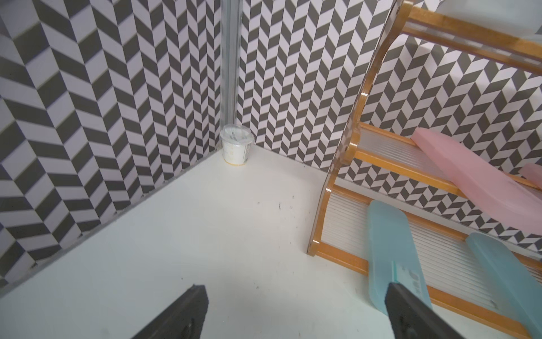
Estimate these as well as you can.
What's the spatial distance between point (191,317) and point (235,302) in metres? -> Around 0.172 m.
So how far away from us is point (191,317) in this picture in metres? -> Around 0.082 m.
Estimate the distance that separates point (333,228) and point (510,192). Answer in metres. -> Around 0.227 m.
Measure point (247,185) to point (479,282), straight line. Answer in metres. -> Around 0.451 m.
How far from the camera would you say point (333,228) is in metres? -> Around 0.351 m.
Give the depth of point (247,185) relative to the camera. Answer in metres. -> Around 0.403 m.
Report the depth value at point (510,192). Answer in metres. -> Around 0.212 m.
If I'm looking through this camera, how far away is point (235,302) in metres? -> Around 0.231 m.
